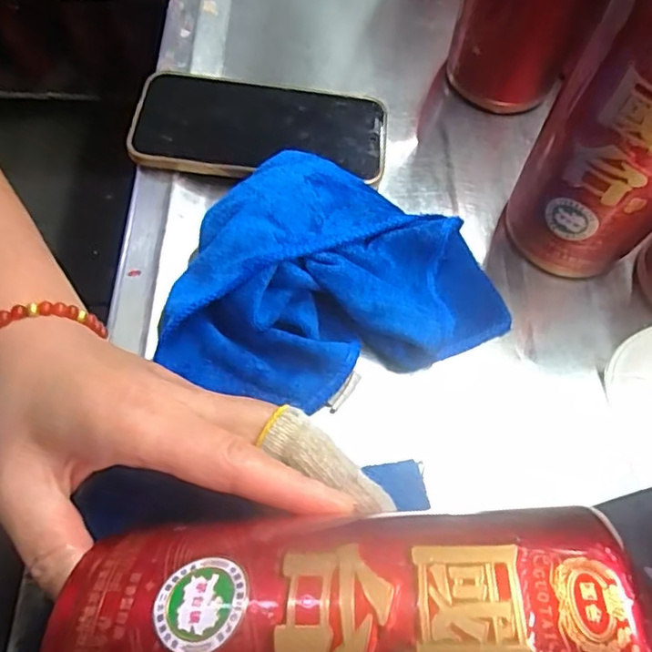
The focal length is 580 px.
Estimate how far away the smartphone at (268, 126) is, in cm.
37.3
